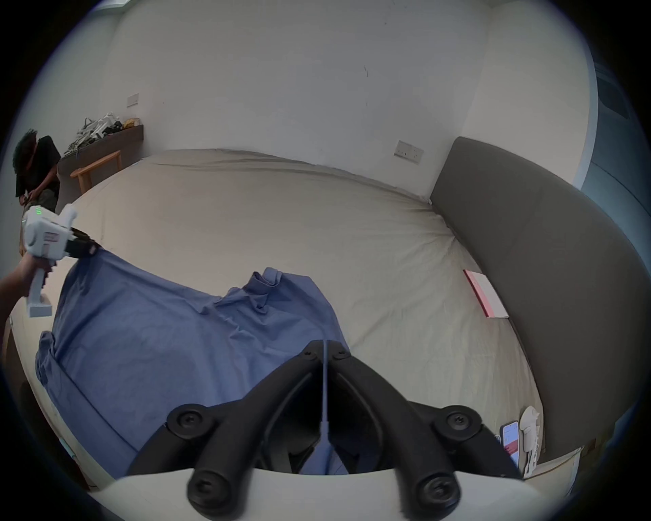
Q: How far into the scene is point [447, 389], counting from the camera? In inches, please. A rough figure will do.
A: 10 inches.
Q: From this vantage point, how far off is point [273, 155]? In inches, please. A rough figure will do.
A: 42 inches.
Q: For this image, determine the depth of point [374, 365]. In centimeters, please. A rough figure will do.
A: 29 centimeters.
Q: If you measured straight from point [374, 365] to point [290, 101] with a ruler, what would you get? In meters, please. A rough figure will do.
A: 1.25 meters.
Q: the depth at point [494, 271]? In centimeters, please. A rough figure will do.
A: 55 centimeters.
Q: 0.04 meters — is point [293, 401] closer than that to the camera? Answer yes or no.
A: No.
